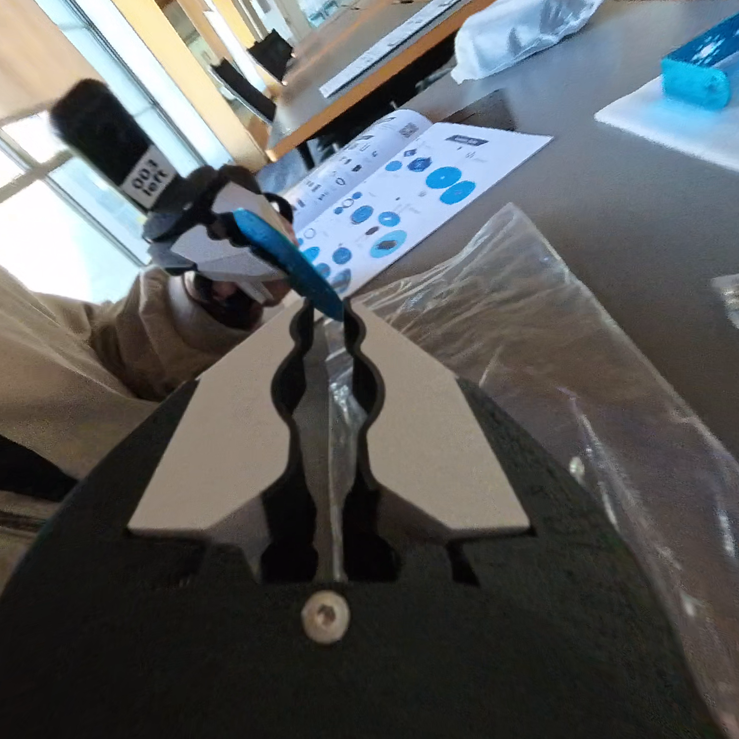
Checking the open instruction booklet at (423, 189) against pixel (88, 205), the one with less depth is the open instruction booklet at (423, 189).
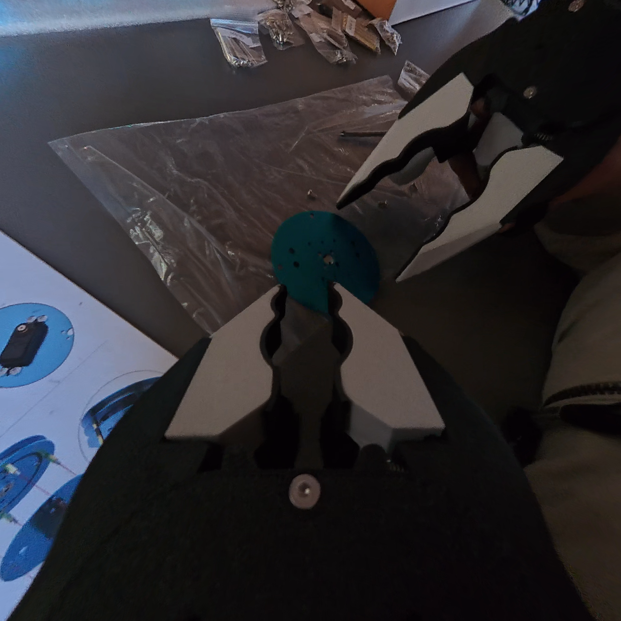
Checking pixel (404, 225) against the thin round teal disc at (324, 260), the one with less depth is the thin round teal disc at (324, 260).
